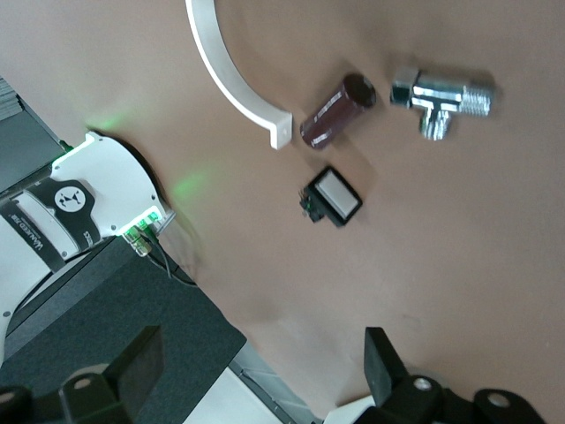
Range to the brown cylinder seen at (337,110), in cm? Round it. Number only.
24
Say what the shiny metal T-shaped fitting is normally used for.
It is normally used to join or control pipes or hoses in plumbing.
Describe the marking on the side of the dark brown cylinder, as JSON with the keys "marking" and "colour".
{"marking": "printed lettering", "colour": "white"}
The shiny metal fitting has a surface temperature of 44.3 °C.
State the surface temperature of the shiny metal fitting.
The shiny metal fitting has a surface temperature of 44.3 °C.
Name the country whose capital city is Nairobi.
Nairobi is the capital city of Kenya.
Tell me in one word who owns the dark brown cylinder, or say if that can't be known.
Unknown
